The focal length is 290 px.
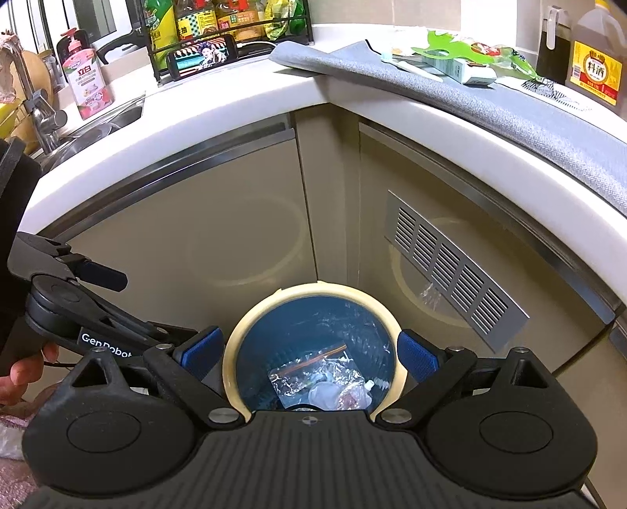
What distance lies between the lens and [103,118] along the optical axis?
48.9 centimetres

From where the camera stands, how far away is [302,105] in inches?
12.89

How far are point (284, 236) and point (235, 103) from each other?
0.232 metres

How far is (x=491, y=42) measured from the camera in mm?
258

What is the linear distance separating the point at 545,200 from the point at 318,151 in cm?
31.3

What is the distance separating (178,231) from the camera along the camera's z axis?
1.205ft

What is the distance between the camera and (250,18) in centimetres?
50.6

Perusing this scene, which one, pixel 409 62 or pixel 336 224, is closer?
pixel 409 62

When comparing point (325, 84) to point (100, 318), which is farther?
point (325, 84)

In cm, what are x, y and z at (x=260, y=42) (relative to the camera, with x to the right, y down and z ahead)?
(-12.2, -52.1, 54.5)

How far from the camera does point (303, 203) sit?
445 mm

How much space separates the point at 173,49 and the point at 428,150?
2.003 ft

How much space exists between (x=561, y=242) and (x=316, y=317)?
0.459 metres

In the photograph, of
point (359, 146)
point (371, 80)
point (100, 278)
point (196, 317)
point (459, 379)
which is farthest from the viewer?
point (196, 317)

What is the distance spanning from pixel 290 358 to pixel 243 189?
38.3cm

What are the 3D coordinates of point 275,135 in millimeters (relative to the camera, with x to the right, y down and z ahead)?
(-47, -162, 349)

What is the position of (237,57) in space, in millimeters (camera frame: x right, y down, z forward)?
(-173, -475, 544)

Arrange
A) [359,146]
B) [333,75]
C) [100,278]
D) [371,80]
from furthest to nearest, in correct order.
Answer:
[359,146] → [333,75] → [371,80] → [100,278]

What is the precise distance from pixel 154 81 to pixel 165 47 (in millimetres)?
184

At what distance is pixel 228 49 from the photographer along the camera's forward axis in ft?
1.724

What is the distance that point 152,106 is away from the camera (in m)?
0.370

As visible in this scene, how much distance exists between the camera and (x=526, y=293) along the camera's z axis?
0.212 meters
